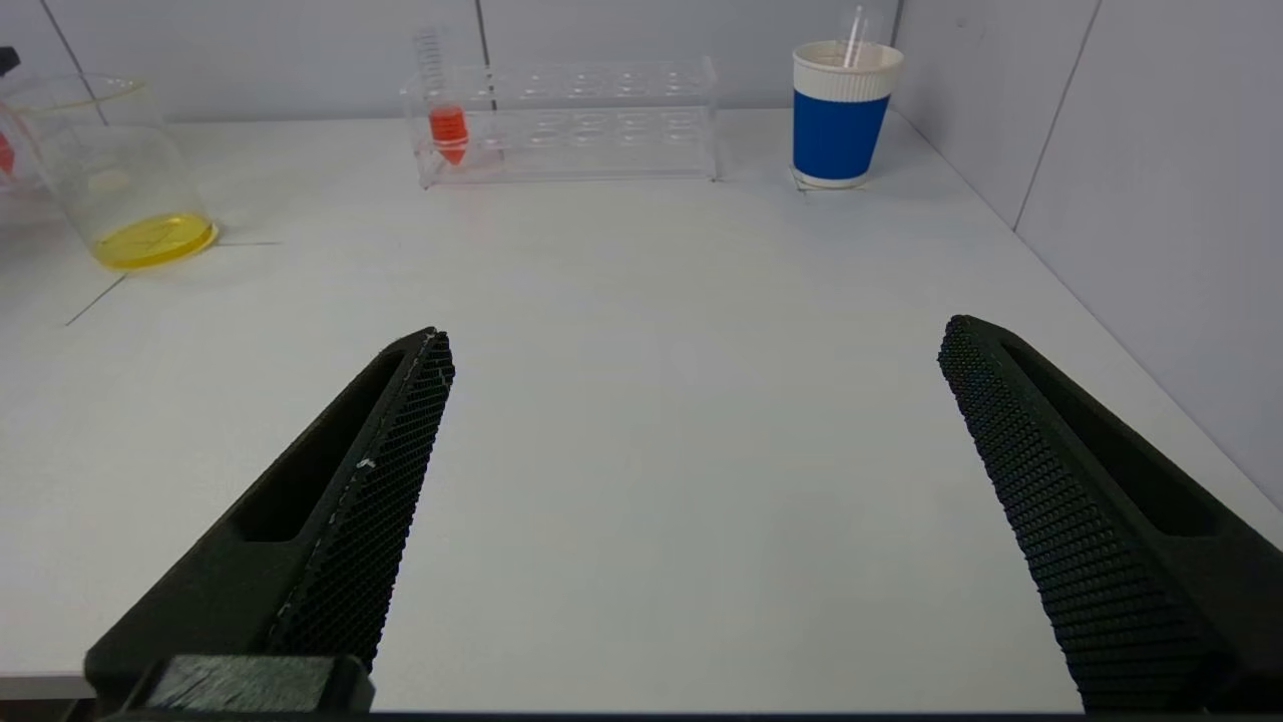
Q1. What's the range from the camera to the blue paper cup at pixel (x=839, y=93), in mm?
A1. 450 mm.

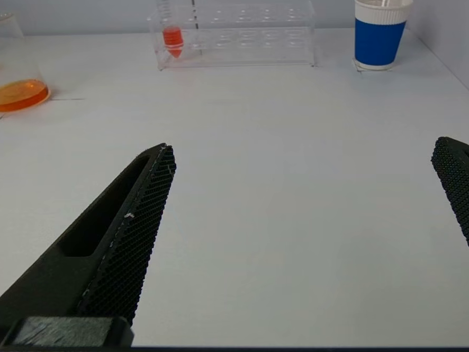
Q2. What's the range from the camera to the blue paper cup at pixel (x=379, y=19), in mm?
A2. 450 mm.

